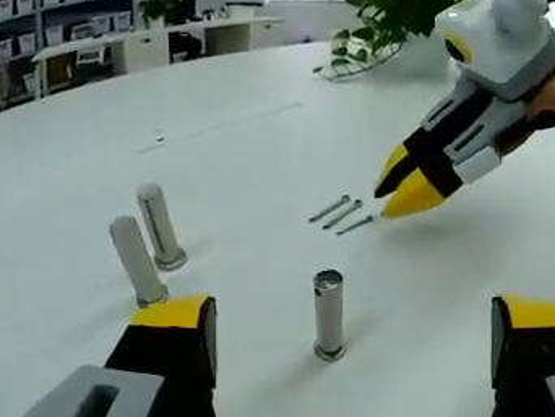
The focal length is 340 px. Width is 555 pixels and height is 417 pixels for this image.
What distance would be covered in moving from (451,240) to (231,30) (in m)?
3.649

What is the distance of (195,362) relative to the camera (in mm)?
84

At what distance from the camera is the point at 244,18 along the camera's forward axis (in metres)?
3.141

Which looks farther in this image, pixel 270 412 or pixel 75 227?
pixel 75 227

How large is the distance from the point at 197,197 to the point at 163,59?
2.794 m

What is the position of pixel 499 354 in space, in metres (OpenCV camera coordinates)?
(0.062, 0.047, 0.081)

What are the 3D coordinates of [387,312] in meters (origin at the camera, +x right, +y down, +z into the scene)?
(0.068, 0.070, 0.209)

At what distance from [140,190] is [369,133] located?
0.330 metres

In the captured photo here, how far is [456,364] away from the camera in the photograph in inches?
6.56

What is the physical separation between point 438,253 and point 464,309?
5.9 centimetres

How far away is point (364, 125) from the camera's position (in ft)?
1.579

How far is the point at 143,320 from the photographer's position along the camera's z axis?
3.81 inches

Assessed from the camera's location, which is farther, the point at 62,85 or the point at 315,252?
the point at 62,85

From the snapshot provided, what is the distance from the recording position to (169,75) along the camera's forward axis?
2.800 ft

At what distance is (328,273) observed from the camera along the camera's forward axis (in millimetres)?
159

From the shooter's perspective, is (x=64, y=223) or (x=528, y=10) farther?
(x=64, y=223)

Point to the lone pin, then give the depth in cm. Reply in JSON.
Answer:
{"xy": [328, 312], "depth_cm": 16.5}

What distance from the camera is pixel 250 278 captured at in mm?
246
